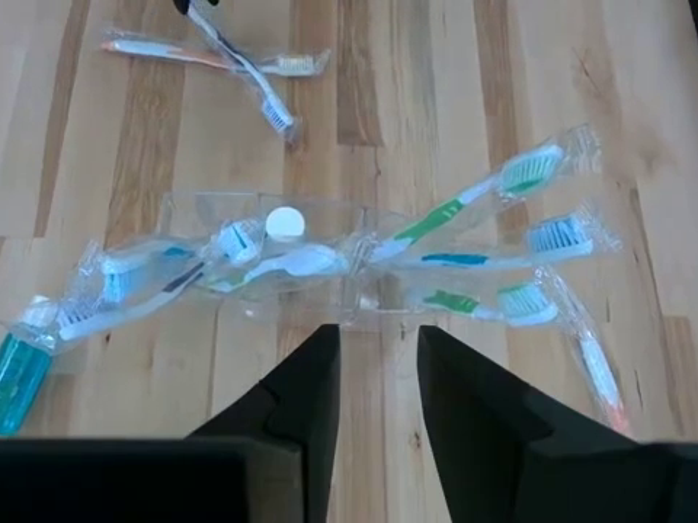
<question>In this picture, how far from the camera is the spot at pixel (265, 433)?</question>
<answer>approximately 0.059 metres</answer>
<question>The spot at pixel (425, 469) — depth?</question>
<answer>approximately 0.329 metres</answer>
<question>Who's closer to the camera, the spot at pixel (659, 270) or the spot at pixel (358, 465)?</question>
<answer>the spot at pixel (358, 465)</answer>
<question>Say the depth of the spot at pixel (499, 337).</question>
<answer>approximately 0.362 metres</answer>
<question>The spot at pixel (598, 269) is how far from the camera?</question>
<answer>approximately 0.388 metres</answer>
<question>depth of the spot at pixel (182, 25)</question>
<answer>approximately 0.409 metres</answer>
<question>I'm wondering how far the spot at pixel (358, 465) is from the spot at pixel (425, 469).</question>
<answer>approximately 0.047 metres</answer>
